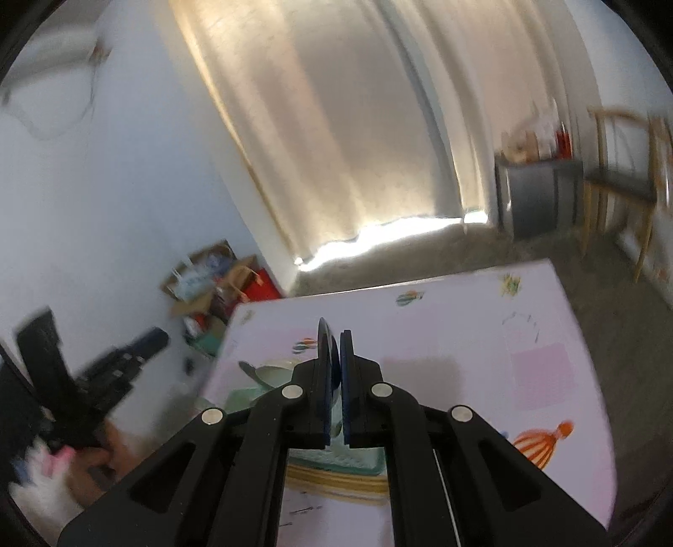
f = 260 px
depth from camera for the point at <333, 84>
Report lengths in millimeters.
Maybe 1178 millimeters.
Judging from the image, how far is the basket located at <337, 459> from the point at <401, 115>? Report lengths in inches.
Around 60.9 inches.
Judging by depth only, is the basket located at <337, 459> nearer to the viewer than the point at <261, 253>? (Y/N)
Y
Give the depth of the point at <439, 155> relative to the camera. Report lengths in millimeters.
Somewhere near 1323 millimeters.
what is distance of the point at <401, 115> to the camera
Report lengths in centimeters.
Somewhere near 123.8 centimeters.
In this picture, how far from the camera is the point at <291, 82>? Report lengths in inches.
The point at <291, 82> sits about 46.8 inches away.
